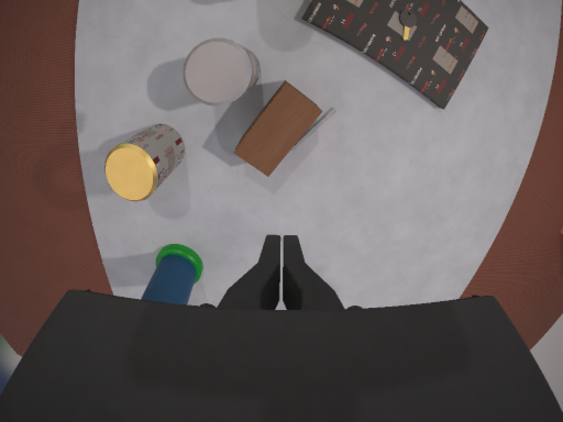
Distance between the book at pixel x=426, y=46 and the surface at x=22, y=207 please roughly 249.3 centimeters
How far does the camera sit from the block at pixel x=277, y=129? Somewhere near 29.8 centimeters.
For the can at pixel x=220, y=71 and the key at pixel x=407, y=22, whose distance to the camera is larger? The key, it's more distant.
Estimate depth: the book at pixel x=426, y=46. It's roughly 29.3 centimeters from the lens.
